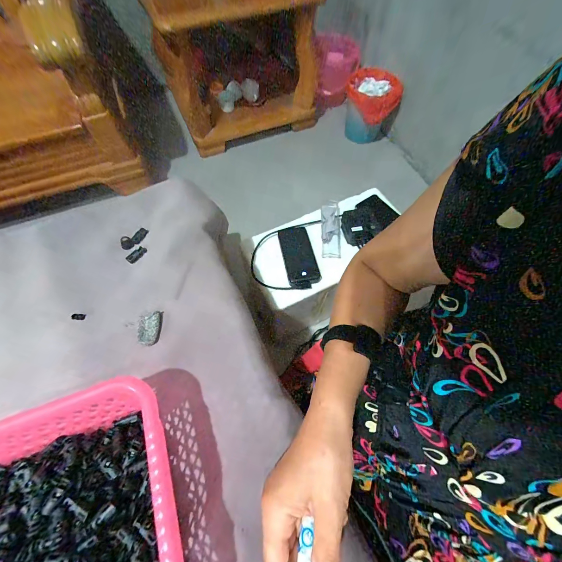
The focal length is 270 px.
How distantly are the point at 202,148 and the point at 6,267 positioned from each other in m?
1.28

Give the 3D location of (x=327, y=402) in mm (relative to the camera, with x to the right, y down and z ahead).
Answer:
(43, 111, 245)

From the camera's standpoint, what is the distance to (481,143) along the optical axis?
6.68 inches

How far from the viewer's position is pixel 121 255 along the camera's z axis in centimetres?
39.0

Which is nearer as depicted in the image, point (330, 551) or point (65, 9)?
point (330, 551)

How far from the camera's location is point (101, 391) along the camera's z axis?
0.25m

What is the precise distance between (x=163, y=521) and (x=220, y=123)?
4.758 ft

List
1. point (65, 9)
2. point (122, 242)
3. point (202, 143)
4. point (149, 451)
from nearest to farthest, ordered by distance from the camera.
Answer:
point (149, 451)
point (122, 242)
point (65, 9)
point (202, 143)

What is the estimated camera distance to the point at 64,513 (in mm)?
230

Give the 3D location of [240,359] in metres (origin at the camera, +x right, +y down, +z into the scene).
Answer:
(-0.049, 0.096, 0.327)

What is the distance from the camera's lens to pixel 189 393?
0.32 m

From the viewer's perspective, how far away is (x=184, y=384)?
32.0 cm

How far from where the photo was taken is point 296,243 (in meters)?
0.68

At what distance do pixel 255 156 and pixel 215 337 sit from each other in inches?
56.02

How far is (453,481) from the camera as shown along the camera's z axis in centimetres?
25.9

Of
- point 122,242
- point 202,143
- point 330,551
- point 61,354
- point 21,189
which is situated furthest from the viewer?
point 202,143

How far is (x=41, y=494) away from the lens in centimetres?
24.3

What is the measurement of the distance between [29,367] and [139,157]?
3.348 feet

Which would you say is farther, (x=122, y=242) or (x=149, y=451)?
(x=122, y=242)

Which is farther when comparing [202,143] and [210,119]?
[202,143]

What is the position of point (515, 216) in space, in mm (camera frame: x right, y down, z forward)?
(142, -39, 162)

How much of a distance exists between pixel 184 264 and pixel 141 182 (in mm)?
1003

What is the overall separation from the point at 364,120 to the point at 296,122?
0.39 metres
